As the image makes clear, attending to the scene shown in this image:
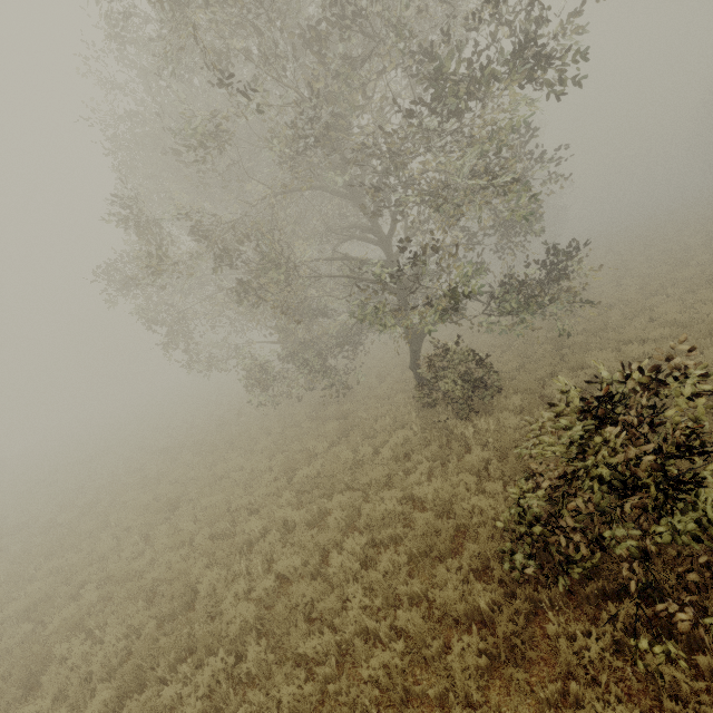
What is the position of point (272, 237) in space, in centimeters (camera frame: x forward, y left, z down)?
(983, 232, -327)

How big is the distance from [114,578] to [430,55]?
1382 cm

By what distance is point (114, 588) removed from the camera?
28.2 ft

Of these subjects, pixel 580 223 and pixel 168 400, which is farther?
pixel 580 223

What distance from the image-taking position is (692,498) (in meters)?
3.53

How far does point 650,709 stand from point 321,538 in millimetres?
5321

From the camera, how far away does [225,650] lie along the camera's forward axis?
5938 mm

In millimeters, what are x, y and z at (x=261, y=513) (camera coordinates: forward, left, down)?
(9477, 2532, 4161)

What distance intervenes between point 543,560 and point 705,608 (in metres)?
1.77

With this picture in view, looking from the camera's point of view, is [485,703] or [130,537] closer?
[485,703]

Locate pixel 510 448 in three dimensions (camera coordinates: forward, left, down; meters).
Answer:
(7.90, -3.42, 2.04)

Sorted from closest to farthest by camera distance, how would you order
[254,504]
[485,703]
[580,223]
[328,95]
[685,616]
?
[685,616], [485,703], [328,95], [254,504], [580,223]

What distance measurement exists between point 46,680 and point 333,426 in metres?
9.10

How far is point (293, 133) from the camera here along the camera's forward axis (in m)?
7.78

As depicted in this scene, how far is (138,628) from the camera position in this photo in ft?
24.3

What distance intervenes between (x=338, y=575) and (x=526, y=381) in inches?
309

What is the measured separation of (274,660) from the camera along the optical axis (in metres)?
5.87

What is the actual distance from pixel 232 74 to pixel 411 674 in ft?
30.4

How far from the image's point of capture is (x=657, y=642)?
12.7 ft

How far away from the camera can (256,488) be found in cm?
1160

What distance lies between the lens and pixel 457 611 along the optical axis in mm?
5309

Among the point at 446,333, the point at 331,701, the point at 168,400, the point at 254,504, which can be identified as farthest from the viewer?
the point at 168,400

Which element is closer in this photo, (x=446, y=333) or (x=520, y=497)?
(x=520, y=497)
